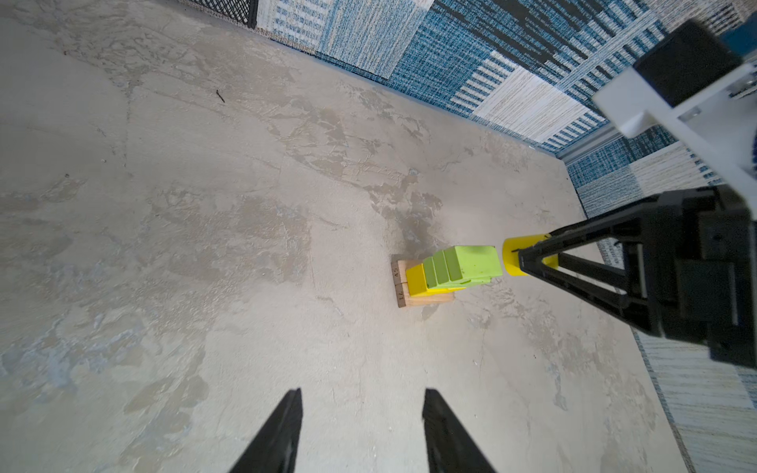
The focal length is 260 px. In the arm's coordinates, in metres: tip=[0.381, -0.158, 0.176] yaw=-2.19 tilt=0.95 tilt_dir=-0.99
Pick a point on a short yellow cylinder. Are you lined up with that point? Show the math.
Short yellow cylinder: pixel (513, 255)
Going straight down, the gripper lands at: (275, 361)
Error right in the picture ≈ 0.154 m
Error up in the picture ≈ 0.073 m
Picture right, in the arm's axes = (cos(yaw), sin(yaw)) = (cos(-2.19), sin(-2.19)) = (-0.580, -0.814)
Picture up, in the arm's axes = (-sin(yaw), cos(yaw)) = (0.814, -0.580)
Move = error right × picture right + error up × picture up = 0.154 × (-0.580, -0.814) + 0.073 × (0.814, -0.580) = (-0.030, -0.168) m
Target = tip + move = (0.381, -0.158) + (-0.030, -0.168) = (0.351, -0.326) m
Distance to move = √((-0.030)² + (-0.168)²) = 0.171 m
Lined up (within 0.02 m)? 0.171 ≥ 0.02, so no
